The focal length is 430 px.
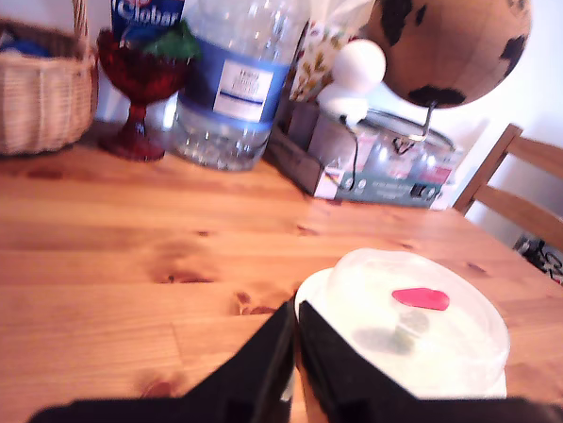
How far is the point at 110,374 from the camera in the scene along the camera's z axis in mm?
287

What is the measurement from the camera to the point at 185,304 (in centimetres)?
37.1

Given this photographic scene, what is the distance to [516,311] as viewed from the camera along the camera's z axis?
560 millimetres

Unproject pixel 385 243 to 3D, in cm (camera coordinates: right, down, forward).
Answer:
(15.3, 4.7, 62.8)

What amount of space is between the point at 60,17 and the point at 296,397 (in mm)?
622

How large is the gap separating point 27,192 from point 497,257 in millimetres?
684

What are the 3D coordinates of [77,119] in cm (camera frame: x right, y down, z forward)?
(-25.8, -11.6, 54.9)

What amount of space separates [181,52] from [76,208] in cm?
25.4

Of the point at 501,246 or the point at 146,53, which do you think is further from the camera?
the point at 501,246

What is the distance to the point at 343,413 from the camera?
70mm

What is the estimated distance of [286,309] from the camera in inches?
4.83

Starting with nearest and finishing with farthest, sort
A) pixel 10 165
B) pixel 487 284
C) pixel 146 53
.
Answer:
1. pixel 10 165
2. pixel 146 53
3. pixel 487 284

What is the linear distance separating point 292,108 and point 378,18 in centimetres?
19.9

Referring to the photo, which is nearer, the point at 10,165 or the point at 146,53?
the point at 10,165

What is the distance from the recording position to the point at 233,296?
0.401m

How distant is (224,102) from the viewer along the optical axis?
623 millimetres

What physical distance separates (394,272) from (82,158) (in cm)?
41.8

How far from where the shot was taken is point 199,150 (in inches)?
26.06

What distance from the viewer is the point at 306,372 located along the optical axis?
0.108m

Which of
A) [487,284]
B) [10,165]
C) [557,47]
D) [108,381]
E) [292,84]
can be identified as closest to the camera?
[108,381]

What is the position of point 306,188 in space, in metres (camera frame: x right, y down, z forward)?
(0.041, -0.039, 0.714)

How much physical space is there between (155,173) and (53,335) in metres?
0.326

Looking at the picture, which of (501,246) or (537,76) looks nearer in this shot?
(501,246)
